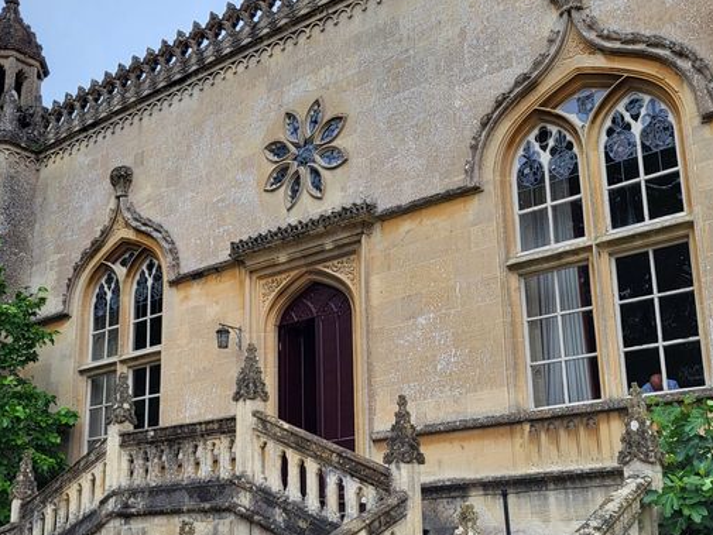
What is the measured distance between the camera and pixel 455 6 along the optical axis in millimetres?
12194

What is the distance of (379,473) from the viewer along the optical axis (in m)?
8.57

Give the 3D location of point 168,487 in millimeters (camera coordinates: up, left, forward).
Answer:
(-2425, 2068, 9912)

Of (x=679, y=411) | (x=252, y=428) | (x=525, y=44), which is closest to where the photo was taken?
(x=679, y=411)

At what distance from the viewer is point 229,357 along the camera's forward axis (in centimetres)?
1314

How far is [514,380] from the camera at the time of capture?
10.4m

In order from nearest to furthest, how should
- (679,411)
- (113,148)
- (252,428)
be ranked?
(679,411) < (252,428) < (113,148)

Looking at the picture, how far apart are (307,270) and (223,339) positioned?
1602 millimetres

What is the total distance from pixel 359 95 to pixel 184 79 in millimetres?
3961

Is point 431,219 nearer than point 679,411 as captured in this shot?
No

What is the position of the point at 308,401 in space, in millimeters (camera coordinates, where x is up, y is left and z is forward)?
(-1937, 694, 13074)

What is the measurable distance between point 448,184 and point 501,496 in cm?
397

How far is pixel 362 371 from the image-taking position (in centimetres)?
1162

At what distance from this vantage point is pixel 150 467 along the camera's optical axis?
10.3 metres

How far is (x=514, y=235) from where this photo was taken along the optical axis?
432 inches

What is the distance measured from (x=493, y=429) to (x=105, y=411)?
7544mm

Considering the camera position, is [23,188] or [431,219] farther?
[23,188]

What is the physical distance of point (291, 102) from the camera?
13.7m

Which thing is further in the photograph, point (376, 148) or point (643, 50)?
point (376, 148)

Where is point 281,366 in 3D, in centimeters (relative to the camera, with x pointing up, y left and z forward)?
(-141, 107, 1295)

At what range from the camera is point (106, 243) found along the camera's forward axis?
1562 centimetres

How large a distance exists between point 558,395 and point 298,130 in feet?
18.4

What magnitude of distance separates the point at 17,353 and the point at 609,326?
9.61 metres
